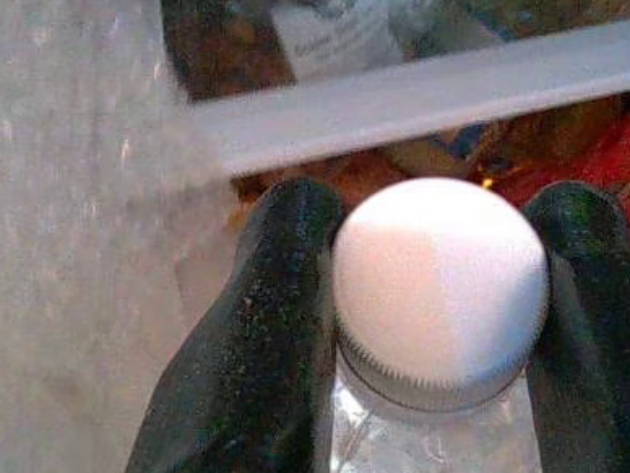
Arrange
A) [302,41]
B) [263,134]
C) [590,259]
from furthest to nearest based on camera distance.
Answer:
1. [302,41]
2. [263,134]
3. [590,259]

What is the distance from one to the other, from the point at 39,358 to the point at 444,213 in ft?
0.357

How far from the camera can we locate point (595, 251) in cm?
7.9

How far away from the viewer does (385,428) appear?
0.097m

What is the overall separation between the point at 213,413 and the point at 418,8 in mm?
361

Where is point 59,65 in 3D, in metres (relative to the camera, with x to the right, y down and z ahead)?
(-0.055, -0.037, 0.147)

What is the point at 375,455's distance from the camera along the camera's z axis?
102mm

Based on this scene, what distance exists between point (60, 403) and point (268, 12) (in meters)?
0.246

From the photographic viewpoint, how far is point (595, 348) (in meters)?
0.067

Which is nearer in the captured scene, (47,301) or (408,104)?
(47,301)

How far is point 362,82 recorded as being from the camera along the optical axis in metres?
0.267

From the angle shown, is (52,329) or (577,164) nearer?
(52,329)

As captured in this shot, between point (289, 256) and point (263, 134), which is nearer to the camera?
point (289, 256)

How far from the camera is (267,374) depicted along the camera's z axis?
63 millimetres

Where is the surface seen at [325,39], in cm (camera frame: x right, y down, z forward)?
(0.6, -10.2, 34.0)

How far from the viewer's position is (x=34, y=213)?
146 mm

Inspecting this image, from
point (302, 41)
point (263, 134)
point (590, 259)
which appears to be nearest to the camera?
point (590, 259)

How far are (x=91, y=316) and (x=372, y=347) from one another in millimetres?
106

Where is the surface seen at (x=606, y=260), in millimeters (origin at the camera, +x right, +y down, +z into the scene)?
(35, 3, 77)

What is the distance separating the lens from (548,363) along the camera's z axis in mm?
82

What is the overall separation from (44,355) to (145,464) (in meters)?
0.104

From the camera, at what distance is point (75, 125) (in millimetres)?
153

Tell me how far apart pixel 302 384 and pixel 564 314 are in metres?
0.033
